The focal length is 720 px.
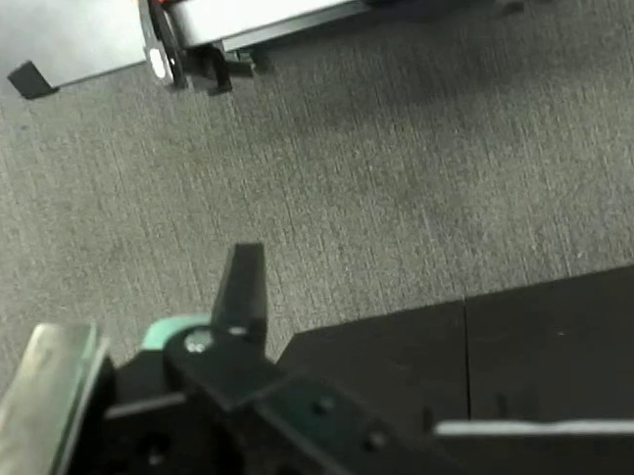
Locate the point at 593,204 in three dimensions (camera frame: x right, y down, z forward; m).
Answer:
(0.494, -0.060, 1.272)

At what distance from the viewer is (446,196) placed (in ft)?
4.355

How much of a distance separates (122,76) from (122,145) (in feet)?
0.454

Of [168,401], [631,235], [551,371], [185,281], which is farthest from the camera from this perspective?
[185,281]

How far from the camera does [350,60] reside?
4.330 feet

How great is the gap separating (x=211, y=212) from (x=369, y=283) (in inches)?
13.75

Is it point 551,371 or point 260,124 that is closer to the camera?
point 551,371

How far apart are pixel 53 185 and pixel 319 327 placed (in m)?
0.641

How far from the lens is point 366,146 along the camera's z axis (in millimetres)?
1345

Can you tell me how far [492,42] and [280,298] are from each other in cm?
63.6

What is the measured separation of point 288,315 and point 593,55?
0.752m

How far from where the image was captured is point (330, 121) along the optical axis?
4.436ft

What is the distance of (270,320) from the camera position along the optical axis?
4.795 ft

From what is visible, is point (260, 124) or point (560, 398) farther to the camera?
point (260, 124)

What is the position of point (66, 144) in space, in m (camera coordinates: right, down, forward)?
(-0.521, -0.195, 1.503)

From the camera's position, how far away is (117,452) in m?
0.111

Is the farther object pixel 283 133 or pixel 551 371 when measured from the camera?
pixel 283 133

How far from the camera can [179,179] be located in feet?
4.773

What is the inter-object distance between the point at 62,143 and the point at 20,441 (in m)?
1.509

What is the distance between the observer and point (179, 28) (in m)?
0.561

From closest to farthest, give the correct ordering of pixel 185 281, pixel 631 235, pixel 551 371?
pixel 551 371, pixel 631 235, pixel 185 281

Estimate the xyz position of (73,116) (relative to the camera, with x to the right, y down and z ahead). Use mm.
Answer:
(-501, -252, 1486)

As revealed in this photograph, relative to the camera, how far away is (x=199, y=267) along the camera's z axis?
1.482 m
